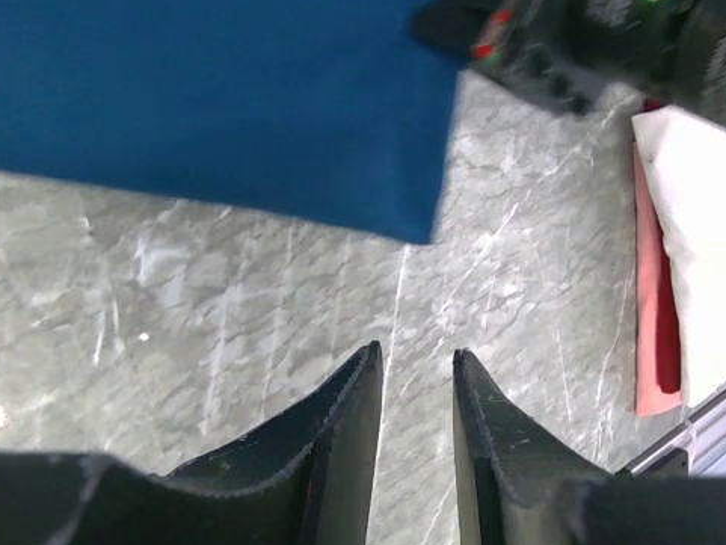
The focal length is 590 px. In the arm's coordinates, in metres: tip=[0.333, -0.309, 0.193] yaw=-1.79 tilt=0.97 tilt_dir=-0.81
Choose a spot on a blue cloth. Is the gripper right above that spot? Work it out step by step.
Blue cloth: at (228, 64)
Where the gripper would land: (198, 289)
Error right in the image ≈ 0.014 m
Error up in the image ≈ 0.107 m
Image right, in the arm's axes = (cos(yaw), sin(yaw)) = (cos(-1.79), sin(-1.79)) = (-0.217, -0.976)
Image up, in the arm's axes = (-sin(yaw), cos(yaw)) = (0.976, -0.217)
Move = error right · image right + error up · image up = 0.014 · (-0.217, -0.976) + 0.107 · (0.976, -0.217) = (0.101, -0.037) m
New position = tip + move = (0.333, -0.309) + (0.101, -0.037) = (0.434, -0.346) m
Length of the move = √(0.101² + (-0.037)²) = 0.108 m
Lined up (within 0.02 m)? 0.108 ≥ 0.02, so no
